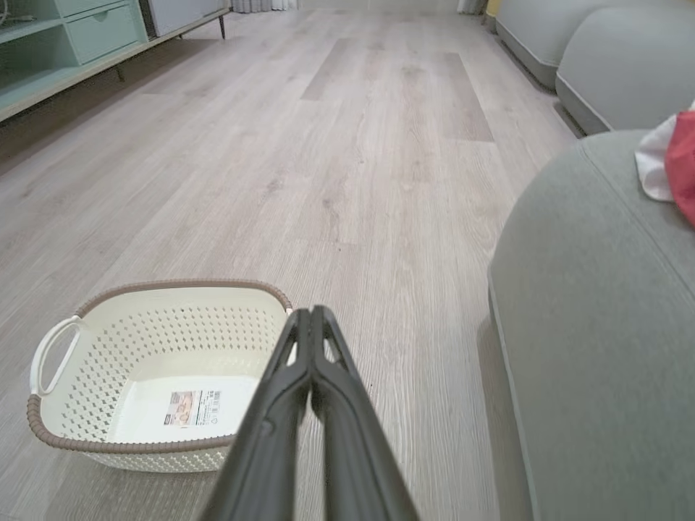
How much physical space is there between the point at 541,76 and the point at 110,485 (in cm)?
203.1

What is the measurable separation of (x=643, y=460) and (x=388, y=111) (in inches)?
56.04

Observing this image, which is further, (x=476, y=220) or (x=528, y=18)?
(x=528, y=18)

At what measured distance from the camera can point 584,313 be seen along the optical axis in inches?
13.51

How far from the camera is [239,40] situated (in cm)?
248.5

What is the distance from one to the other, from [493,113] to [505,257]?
1.160 meters

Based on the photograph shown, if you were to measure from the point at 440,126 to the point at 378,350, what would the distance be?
1.020m

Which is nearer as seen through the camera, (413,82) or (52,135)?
(52,135)

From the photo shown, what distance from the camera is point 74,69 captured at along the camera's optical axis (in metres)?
1.231

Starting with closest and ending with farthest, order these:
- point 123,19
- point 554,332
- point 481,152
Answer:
point 554,332 < point 481,152 < point 123,19

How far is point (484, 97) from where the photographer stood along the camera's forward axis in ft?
5.298

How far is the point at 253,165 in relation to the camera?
1111 mm

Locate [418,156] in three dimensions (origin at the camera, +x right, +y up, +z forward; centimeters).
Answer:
(22.5, 33.1, 118.5)

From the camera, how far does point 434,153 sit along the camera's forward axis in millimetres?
1203

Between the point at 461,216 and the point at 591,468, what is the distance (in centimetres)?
69.8

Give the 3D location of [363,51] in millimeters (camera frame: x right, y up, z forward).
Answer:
(93, 1281, 2228)

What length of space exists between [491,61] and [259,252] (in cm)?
195.2

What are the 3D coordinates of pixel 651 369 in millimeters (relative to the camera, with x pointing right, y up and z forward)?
(209, -75, 267)

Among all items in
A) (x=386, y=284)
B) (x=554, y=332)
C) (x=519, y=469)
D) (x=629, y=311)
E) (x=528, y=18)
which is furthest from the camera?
(x=528, y=18)

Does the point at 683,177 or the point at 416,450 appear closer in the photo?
the point at 683,177

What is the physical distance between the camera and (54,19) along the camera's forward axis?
1117 millimetres

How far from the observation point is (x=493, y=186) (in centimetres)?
105.6

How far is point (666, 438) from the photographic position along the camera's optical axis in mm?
242
